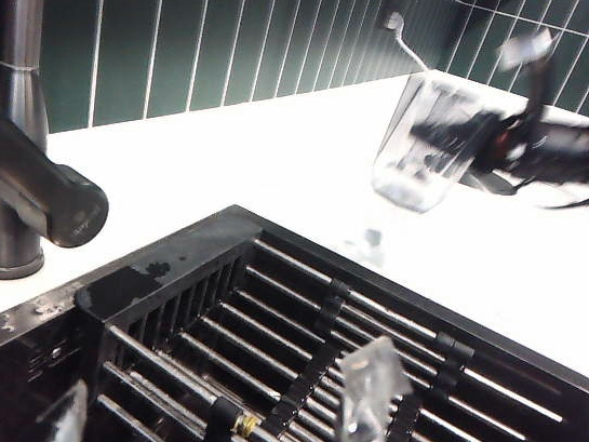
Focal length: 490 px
Measured left/right from the fingertips, the mug at (424, 143) sits 14.5cm right.
The along-axis distance from the fingertips to the mug at (424, 143) works out to 31.5cm.
